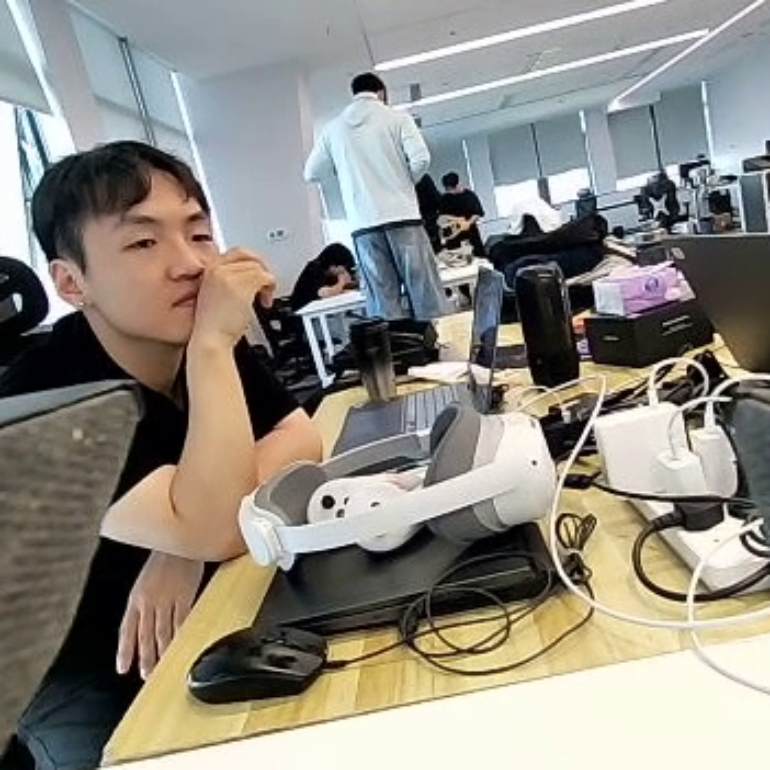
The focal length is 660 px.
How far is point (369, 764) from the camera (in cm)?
39.3
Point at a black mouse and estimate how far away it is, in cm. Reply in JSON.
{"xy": [259, 665], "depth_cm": 48.8}
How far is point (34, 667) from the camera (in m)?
0.074
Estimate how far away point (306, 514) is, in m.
0.658
